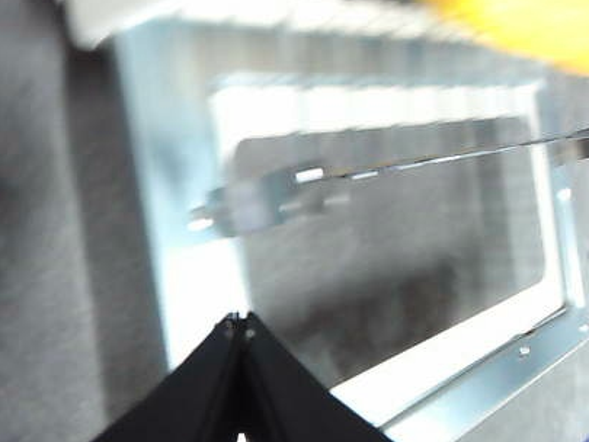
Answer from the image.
(1) Depth of the spot at pixel (38, 313) from the viewer, in m? Digits only.
Solution: 0.187
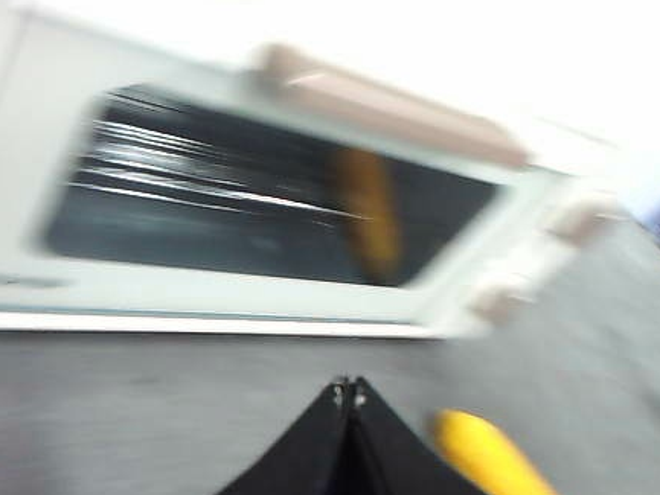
(2) Depth of the spot at pixel (520, 220) from the viewer, in m? Digits only.
Solution: 0.390
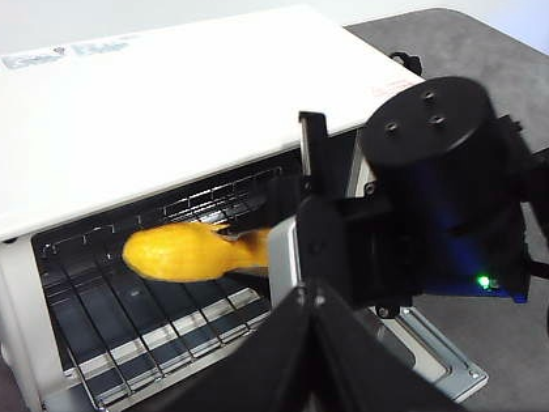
(3) Depth of the corn near (184, 251) from the viewer, in m? Digits only.
Solution: 0.380
